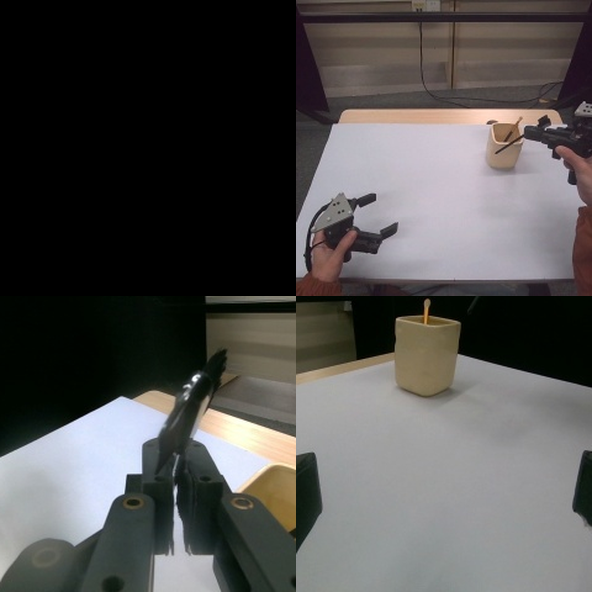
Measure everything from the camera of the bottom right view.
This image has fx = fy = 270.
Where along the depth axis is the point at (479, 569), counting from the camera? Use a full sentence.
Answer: The depth of the point at (479, 569) is 191 mm.
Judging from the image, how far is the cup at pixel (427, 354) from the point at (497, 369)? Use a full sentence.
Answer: From the cup at pixel (427, 354) to the point at (497, 369) it is 267 mm.
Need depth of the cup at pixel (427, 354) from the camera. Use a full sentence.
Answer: The z-distance from the camera to the cup at pixel (427, 354) is 391 mm.
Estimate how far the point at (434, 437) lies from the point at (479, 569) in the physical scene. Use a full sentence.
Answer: The distance separating the point at (479, 569) and the point at (434, 437) is roughly 178 mm.
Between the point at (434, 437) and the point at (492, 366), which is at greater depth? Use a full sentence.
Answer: In terms of distance to the camera, between the point at (434, 437) and the point at (492, 366) the larger belongs to the point at (492, 366).
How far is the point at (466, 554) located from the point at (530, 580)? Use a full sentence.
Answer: A straight line from the point at (466, 554) to the point at (530, 580) would be 46 mm long.
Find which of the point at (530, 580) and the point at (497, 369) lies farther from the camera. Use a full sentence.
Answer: Between the point at (530, 580) and the point at (497, 369), the more distant from the lens is the point at (497, 369).
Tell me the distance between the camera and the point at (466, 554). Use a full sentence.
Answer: Relative to the camera, the point at (466, 554) sits at a depth of 200 mm.
